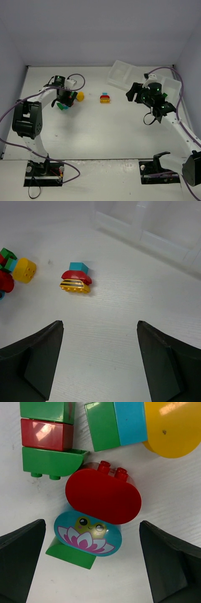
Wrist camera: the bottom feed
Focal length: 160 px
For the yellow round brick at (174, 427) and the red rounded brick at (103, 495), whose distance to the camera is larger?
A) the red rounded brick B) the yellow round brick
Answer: A) the red rounded brick
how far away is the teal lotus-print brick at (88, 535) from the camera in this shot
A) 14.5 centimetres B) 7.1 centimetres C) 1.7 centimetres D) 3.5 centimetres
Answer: A) 14.5 centimetres
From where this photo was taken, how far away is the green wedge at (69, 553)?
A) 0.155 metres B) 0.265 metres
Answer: A) 0.155 metres
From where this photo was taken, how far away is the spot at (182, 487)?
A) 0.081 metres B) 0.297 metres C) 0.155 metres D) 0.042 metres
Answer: C) 0.155 metres
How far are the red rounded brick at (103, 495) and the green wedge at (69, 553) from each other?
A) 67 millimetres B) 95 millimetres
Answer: A) 67 millimetres
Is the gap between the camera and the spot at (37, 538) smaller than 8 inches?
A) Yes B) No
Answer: A) Yes
